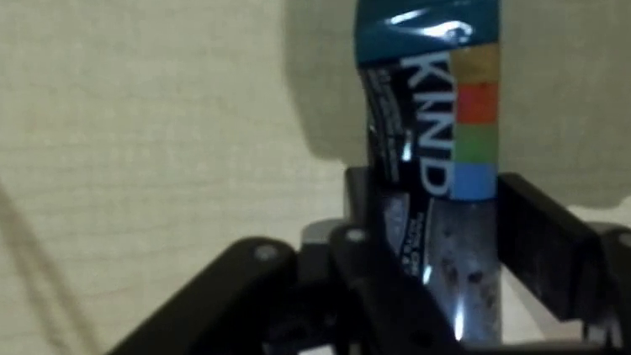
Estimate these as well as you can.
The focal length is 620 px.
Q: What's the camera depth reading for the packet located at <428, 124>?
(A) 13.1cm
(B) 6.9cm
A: A
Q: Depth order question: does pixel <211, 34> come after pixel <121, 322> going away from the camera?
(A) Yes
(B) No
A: B
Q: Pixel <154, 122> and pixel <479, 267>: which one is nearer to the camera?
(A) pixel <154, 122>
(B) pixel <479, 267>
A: B
